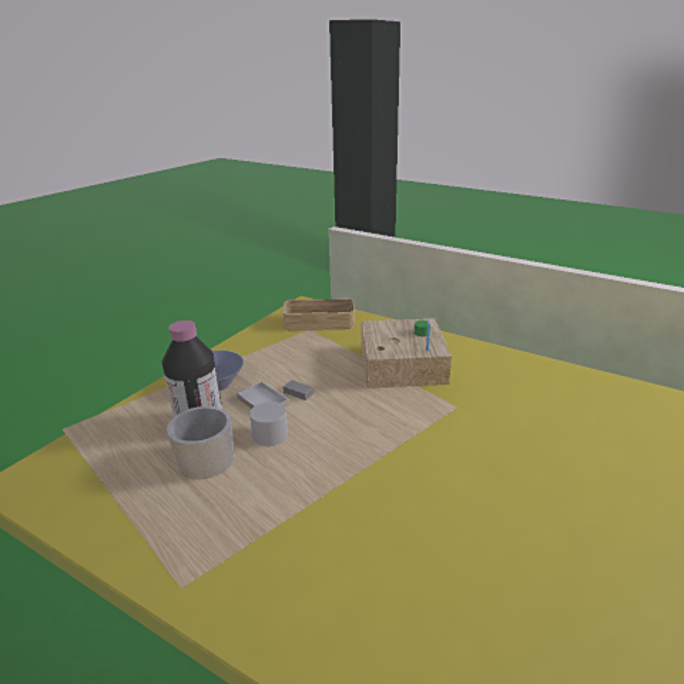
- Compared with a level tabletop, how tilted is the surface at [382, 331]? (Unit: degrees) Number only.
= 1
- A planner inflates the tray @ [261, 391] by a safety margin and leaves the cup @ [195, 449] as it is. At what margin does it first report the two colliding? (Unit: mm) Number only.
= 69
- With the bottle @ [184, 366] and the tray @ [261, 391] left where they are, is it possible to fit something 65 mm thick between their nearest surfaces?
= nope
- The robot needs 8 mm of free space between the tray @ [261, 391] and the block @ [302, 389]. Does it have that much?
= yep
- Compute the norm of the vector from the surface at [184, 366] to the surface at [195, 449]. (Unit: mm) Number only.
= 104
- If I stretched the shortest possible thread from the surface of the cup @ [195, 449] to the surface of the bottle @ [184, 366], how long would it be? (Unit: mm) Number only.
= 12
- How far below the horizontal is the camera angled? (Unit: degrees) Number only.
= 29
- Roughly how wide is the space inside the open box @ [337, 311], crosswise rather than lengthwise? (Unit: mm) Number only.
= 57
